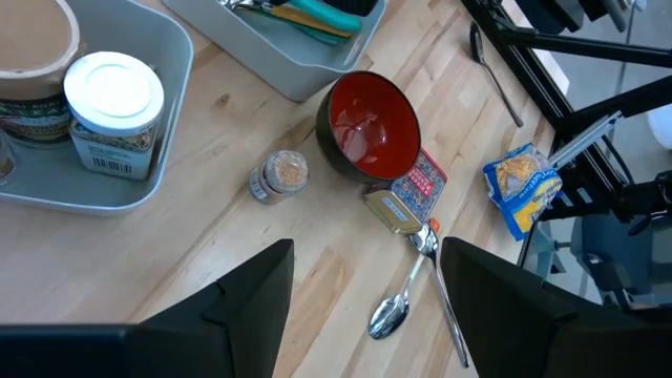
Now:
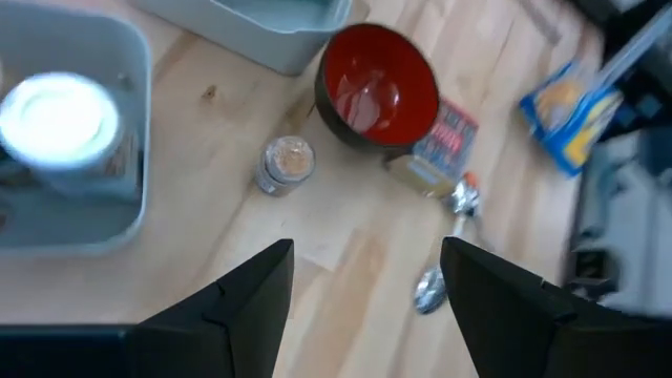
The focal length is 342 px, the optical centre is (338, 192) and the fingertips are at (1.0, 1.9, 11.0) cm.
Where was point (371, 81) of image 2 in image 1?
[365, 121]
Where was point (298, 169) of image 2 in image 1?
[294, 181]
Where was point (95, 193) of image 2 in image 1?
[110, 163]
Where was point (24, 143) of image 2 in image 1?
[80, 100]
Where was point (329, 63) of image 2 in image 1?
[334, 97]
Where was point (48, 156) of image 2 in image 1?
[97, 118]
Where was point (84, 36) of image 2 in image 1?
[136, 28]
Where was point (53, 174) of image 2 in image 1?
[86, 135]
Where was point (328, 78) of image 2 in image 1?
[332, 109]
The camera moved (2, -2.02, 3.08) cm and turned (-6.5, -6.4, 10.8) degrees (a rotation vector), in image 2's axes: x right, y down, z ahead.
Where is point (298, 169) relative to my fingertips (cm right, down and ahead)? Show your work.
Same point in image 1: (294, 181)
Lens distortion: small
Corrected for the turn = (294, 181) rotated by (6.5, 6.4, -10.8) degrees = (327, 147)
Parallax in x = 327 - 298 = 29 px
Pixels from centre = 327 - 338 = -11 px
Depth = (focal length * move right - pixels from centre * move ahead) / parallax = (342 * 2 - (-11) * 3.08) / 29 = (684 - (-33.88)) / 29 = 717.88 / 29 = 24.8 cm
Right of the camera = (x - centre x) * depth / focal length = (298 - 338) * 24.8 / 342 = -2.9 cm
Down from the camera = (y - centre y) * depth / focal length = (169 - 192) * 24.8 / 342 = -1.7 cm
From the fingertips = (right, down, depth) - fingertips = (-2.9, -1.7, 24.8) - (1.0, 1.9, 11.0) = (-3.9, -3.6, 13.8) cm
Would the fingertips close on that exact spot? no
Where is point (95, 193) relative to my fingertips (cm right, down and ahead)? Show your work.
Same point in image 1: (110, 163)
Lens distortion: small
Corrected for the turn = (110, 163) rotated by (6.5, 6.4, -10.8) degrees = (155, 164)
Parallax in x = 155 - 95 = 60 px
Pixels from centre = 155 - 338 = -183 px
Depth = (focal length * move right - pixels from centre * move ahead) / parallax = (342 * 2 - (-183) * 3.08) / 60 = (684 - (-563.64)) / 60 = 1247.64 / 60 = 20.8 cm
Right of the camera ≈ -15.1 cm
Down from the camera ≈ 0.1 cm
From the fingertips = (right, down, depth) - fingertips = (-15.1, 0.1, 20.8) - (1.0, 1.9, 11.0) = (-16.1, -1.8, 9.8) cm
Would the fingertips close on that exact spot? no
